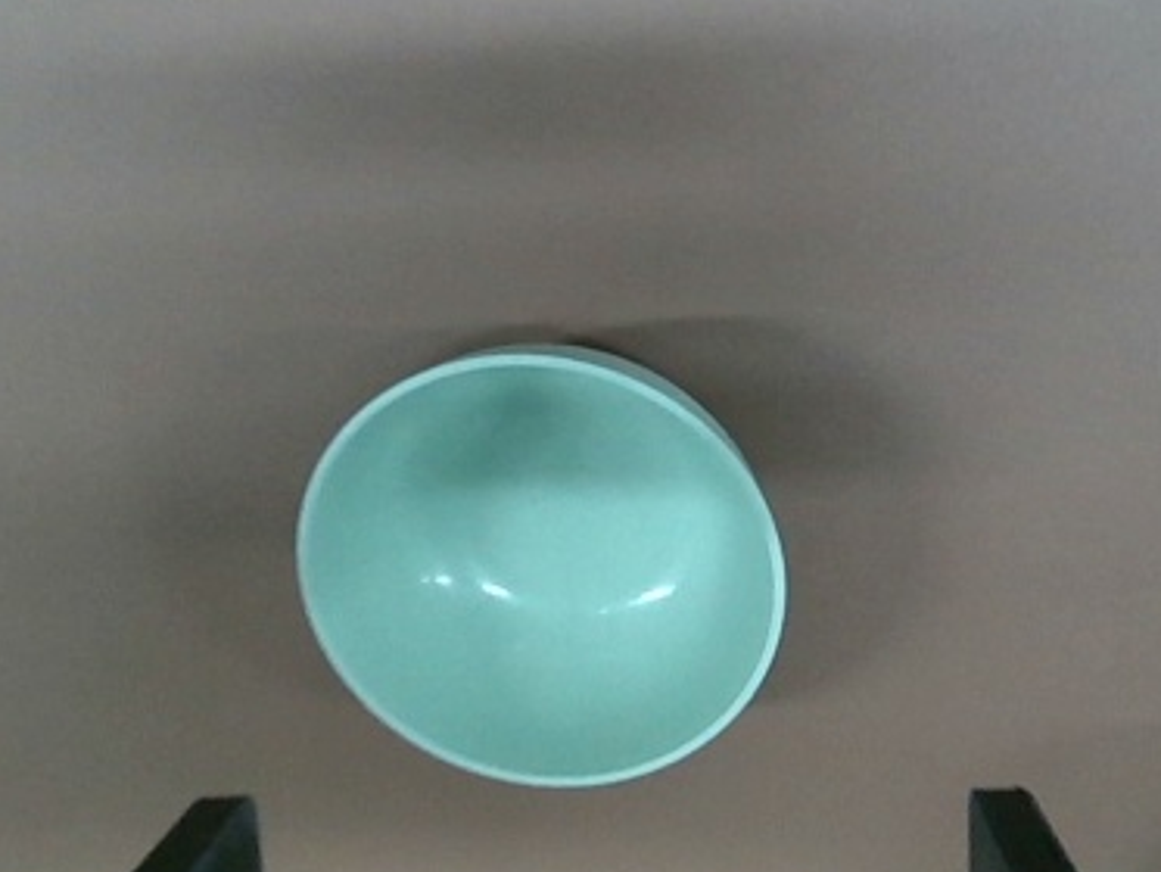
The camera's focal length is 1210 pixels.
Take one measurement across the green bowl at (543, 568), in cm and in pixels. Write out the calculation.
True size ≈ 13.5 cm
Opposite edges: (300, 566), (782, 566)
Size in pixels = 782 - 300 = 482 px
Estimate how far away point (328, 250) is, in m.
0.353
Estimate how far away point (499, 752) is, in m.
0.357
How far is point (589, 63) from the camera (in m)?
0.327
